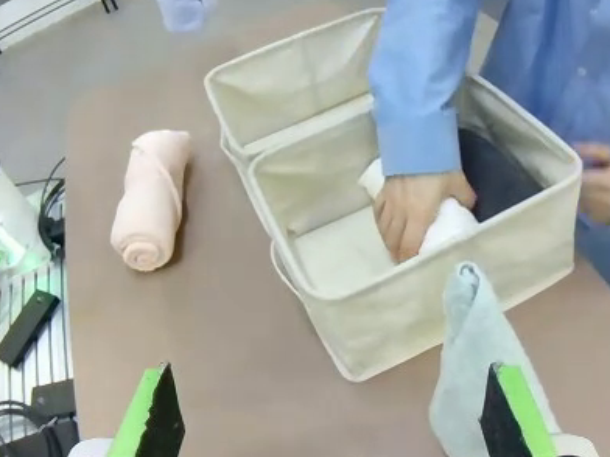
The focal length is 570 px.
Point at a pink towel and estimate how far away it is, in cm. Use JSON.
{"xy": [151, 209], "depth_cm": 68.4}
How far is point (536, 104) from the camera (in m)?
0.64
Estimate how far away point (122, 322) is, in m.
0.67
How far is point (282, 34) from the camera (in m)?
1.05
